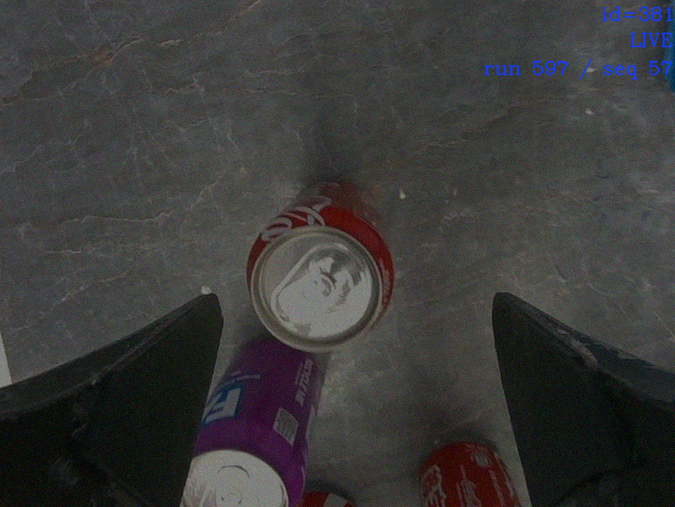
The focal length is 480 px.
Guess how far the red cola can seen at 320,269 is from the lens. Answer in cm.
19.3 cm.
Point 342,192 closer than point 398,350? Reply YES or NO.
YES.
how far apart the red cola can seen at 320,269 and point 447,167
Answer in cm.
13.6 cm.
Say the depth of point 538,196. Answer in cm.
29.1 cm.
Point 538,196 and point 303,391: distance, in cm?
18.6 cm.
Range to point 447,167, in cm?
29.0 cm.
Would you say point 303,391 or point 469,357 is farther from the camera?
Point 469,357.
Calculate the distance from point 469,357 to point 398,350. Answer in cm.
4.8 cm.
